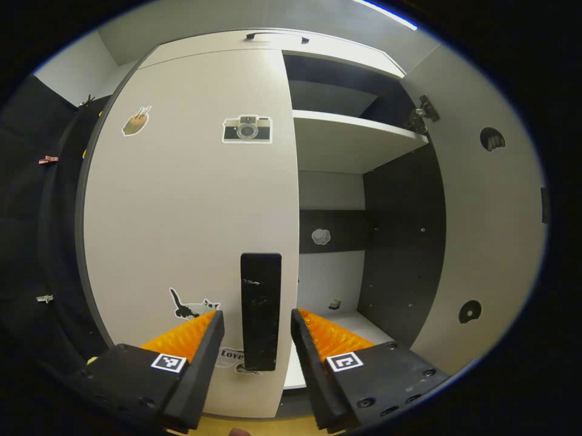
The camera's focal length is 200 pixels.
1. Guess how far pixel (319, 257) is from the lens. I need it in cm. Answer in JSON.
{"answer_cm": 51.1}
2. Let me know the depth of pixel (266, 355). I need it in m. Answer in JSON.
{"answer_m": 0.135}
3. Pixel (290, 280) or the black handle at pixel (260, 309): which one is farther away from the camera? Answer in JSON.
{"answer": "pixel (290, 280)"}
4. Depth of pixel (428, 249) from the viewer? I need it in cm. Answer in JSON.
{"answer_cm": 26.8}
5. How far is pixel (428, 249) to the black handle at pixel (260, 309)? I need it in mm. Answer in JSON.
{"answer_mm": 291}
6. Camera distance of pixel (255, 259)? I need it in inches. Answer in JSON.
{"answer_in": 5.4}
